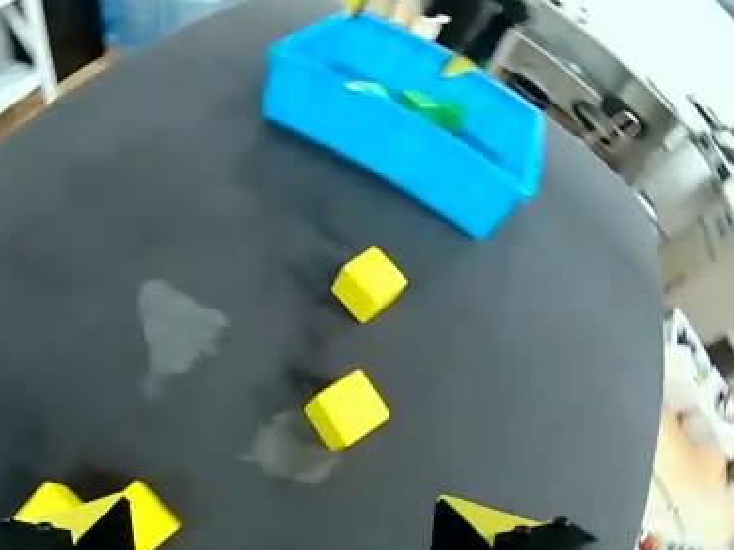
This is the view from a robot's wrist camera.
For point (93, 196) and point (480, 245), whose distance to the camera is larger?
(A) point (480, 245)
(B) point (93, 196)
(A) point (480, 245)
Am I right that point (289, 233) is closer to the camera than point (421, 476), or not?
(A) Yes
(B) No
(B) No
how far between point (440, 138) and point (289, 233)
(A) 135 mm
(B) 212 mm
(A) 135 mm
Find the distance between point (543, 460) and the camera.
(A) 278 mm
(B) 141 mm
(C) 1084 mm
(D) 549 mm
(A) 278 mm
